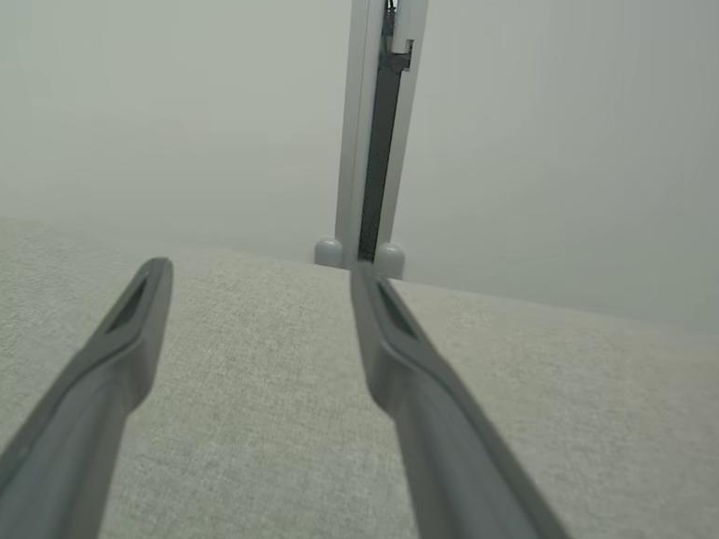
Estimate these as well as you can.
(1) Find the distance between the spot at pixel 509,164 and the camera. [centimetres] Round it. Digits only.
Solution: 58
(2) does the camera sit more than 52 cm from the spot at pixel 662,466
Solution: No.
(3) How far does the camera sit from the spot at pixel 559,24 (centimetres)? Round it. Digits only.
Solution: 50
